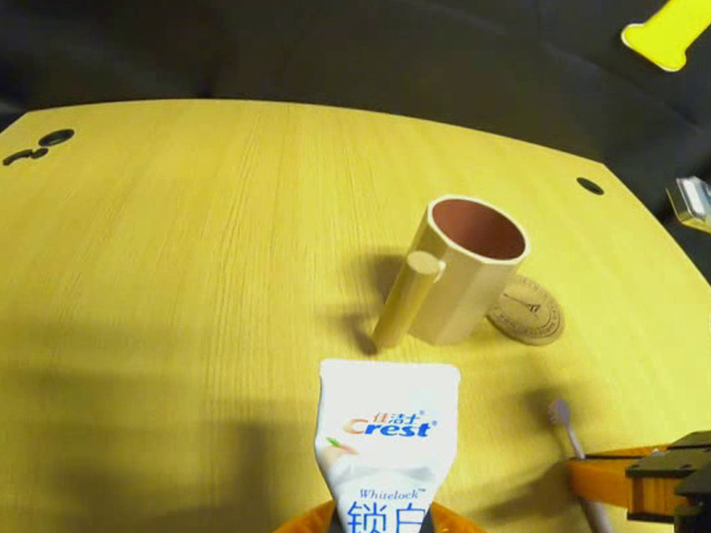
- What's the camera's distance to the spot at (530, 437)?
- Maybe 280 millimeters.
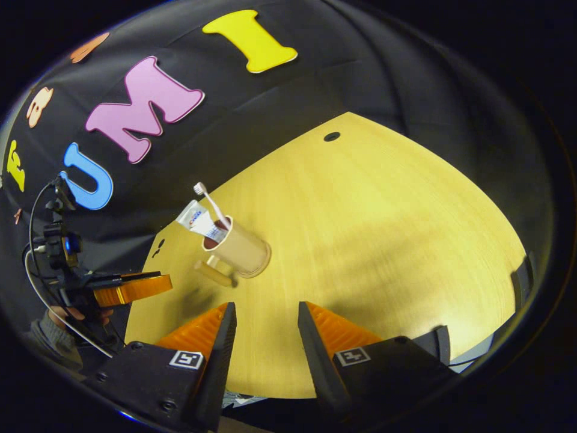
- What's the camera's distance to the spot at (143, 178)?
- Maybe 564 millimeters.
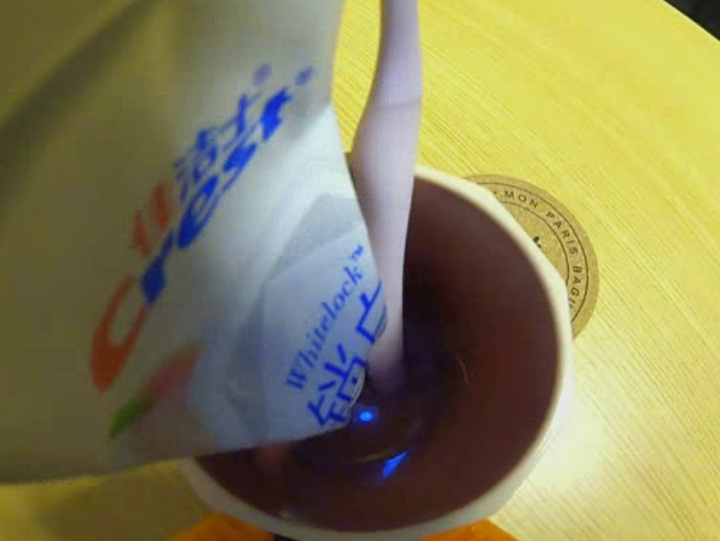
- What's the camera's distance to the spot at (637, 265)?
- Maybe 206 millimeters.
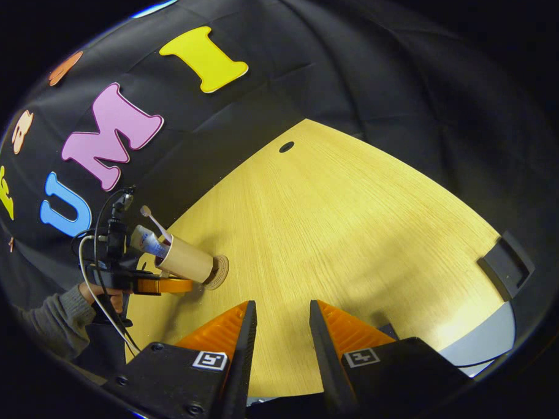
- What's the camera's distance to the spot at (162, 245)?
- Maybe 327 millimeters.
